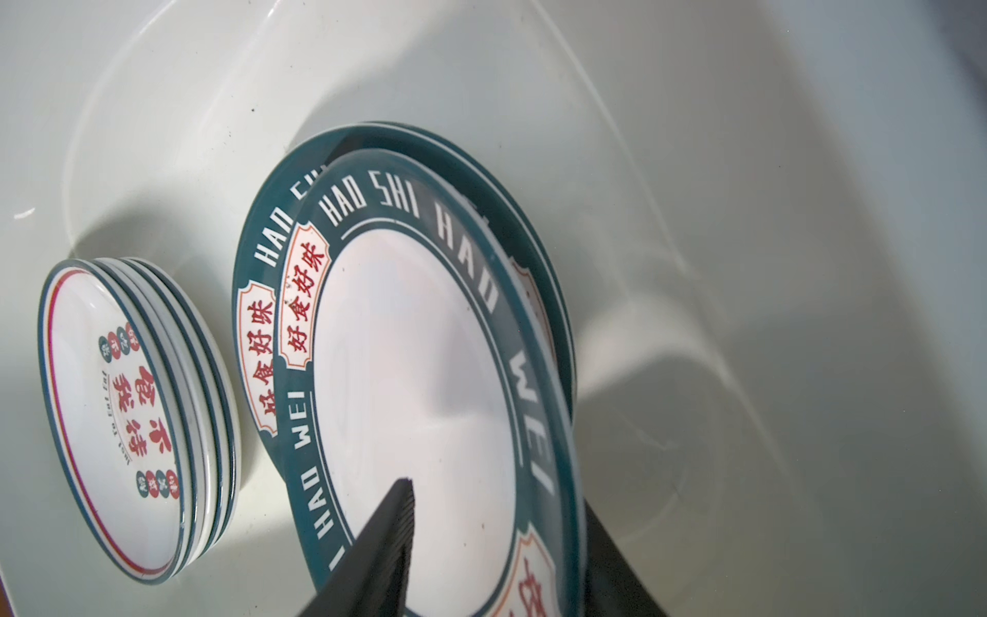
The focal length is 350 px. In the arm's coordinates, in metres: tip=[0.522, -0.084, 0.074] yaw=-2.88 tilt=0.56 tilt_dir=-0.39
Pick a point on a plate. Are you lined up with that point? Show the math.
Plate: at (104, 367)
Spot straight below the gripper: (526, 429)
Error right in the picture ≈ -0.325 m
Error up in the picture ≈ -0.021 m (measured in the arm's xy plane; from this camera angle, the point appears above the landing spot)
Picture right, in the arm's axes = (cos(yaw), sin(yaw)) = (cos(-2.88), sin(-2.88)) = (-0.966, -0.259)
Picture up, in the arm's axes = (-sin(yaw), cos(yaw)) = (0.259, -0.966)
Move = error right * picture right + error up * picture up = -0.325 * (-0.966, -0.259) + (-0.021) * (0.259, -0.966) = (0.309, 0.104) m
Goal = tip + move = (0.522, -0.084) + (0.309, 0.104) = (0.831, 0.020) m
Distance to move = sqrt(0.309^2 + 0.104^2) = 0.326 m
Lined up (within 0.02 m)? 0.326 >= 0.02, so no
